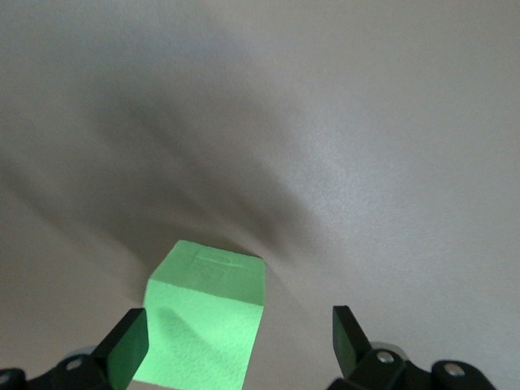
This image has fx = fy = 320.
Prompt: The gripper needs to line up with the green block at (203, 321); what side-to-side move does that take?
Response: Around 1.8 cm left.

Prompt: In the wrist cam, what up/down offset separates the end effector's pointing axis from the green block at (203, 321)?
Response: Target offset 0.2 cm down.

Prompt: How far away does the green block at (203, 321) sit from the point where this was shot?
Response: About 15.6 cm.

